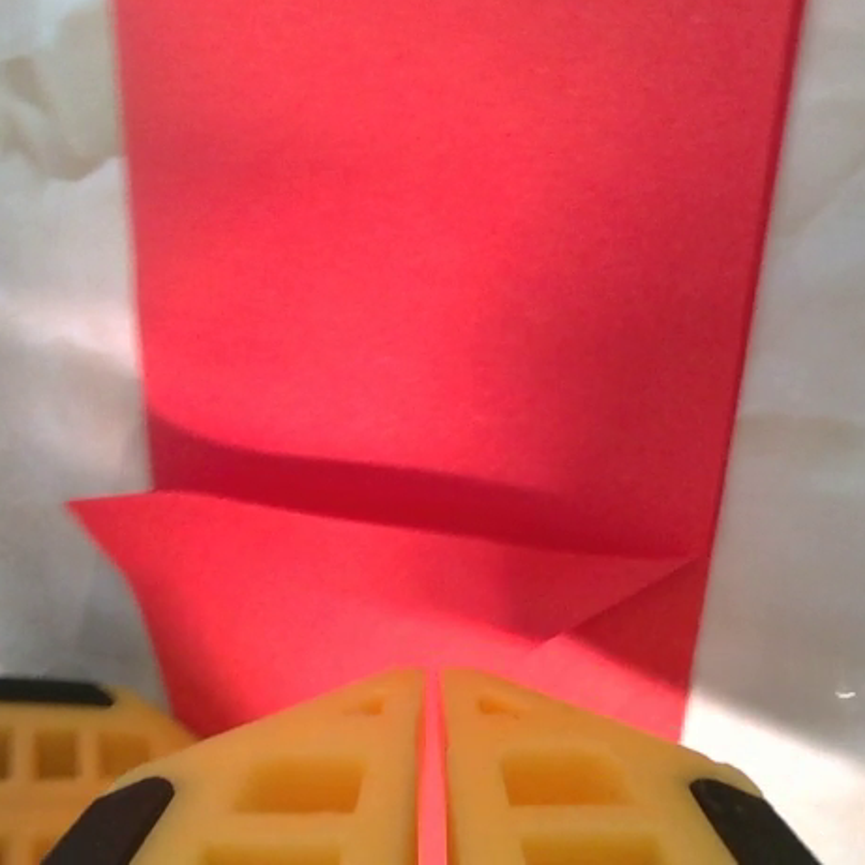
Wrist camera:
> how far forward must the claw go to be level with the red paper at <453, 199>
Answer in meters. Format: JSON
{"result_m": 0.029}
